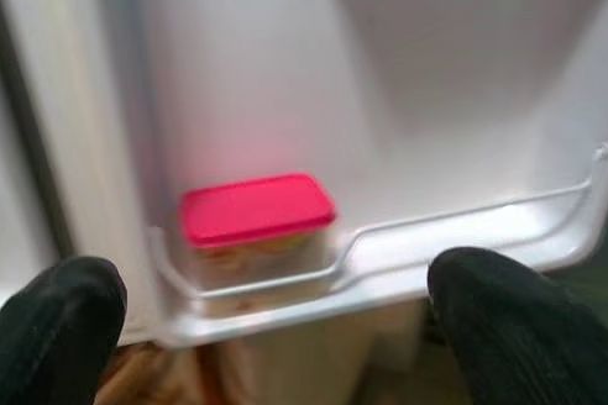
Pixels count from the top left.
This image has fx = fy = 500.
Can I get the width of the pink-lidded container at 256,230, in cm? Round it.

8cm

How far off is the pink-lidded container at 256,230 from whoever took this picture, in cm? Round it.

26cm

